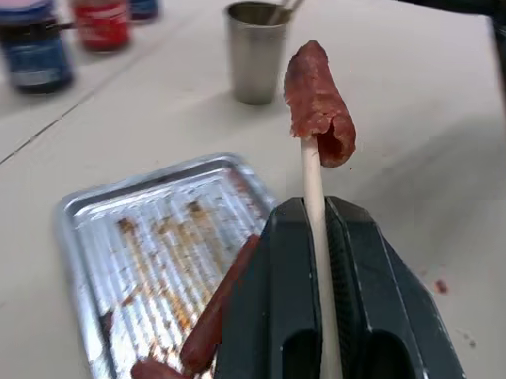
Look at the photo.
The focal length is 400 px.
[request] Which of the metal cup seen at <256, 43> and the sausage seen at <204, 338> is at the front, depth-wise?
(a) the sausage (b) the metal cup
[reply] (a) the sausage
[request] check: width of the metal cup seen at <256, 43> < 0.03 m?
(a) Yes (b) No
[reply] (b) No
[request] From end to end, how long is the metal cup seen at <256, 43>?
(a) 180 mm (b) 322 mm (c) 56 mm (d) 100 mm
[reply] (d) 100 mm
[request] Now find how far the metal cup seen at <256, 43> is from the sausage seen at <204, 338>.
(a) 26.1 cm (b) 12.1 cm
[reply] (a) 26.1 cm
